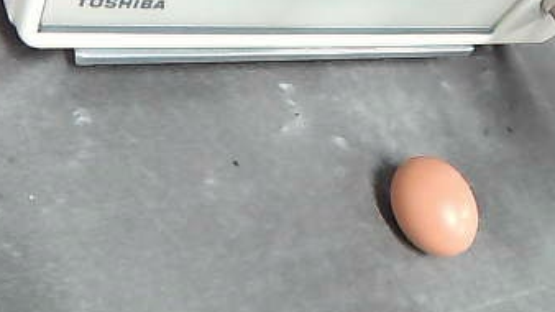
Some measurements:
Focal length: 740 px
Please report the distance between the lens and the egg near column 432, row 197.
Approx. 40.8cm.
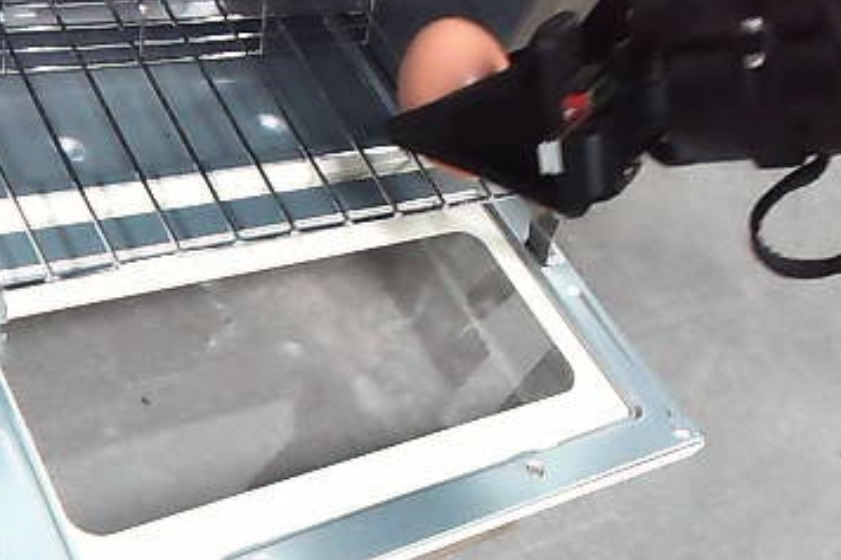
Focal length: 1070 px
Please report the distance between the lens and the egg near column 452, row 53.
Approx. 42.4cm.
